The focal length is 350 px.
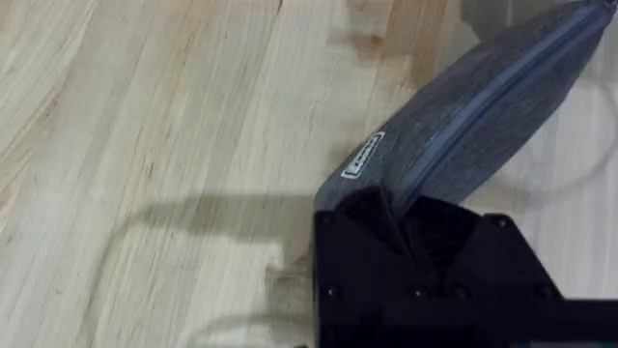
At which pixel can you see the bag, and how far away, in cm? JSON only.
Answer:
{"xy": [484, 106], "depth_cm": 17.5}

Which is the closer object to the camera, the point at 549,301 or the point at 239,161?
the point at 549,301

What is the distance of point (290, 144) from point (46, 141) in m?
0.178

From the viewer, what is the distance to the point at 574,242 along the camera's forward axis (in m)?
0.280

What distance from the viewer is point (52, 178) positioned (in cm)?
25.4

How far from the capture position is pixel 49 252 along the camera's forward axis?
24.5 centimetres

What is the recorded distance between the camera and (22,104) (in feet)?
0.855

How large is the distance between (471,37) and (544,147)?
11.0 cm

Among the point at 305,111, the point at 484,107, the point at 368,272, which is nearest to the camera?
the point at 368,272

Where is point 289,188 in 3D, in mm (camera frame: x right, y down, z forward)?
(-13, 9, 267)

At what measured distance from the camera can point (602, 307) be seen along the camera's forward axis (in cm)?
10.2

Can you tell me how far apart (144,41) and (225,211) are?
149mm

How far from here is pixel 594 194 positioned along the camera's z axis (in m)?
0.288

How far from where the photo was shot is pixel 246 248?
257 millimetres

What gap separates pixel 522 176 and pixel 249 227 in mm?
222

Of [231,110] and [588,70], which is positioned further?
[588,70]

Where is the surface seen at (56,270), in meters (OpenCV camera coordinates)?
(-0.173, 0.064, 0.244)

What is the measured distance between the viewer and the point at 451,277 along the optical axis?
0.398ft
